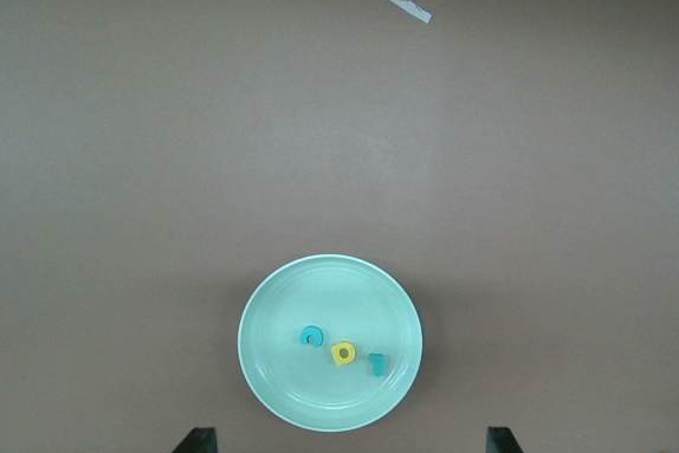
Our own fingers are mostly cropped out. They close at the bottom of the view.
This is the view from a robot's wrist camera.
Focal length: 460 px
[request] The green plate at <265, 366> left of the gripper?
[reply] yep
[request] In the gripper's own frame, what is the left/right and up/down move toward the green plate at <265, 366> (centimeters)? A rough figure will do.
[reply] 12 left, 8 down
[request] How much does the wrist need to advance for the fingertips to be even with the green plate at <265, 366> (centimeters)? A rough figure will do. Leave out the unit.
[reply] 34
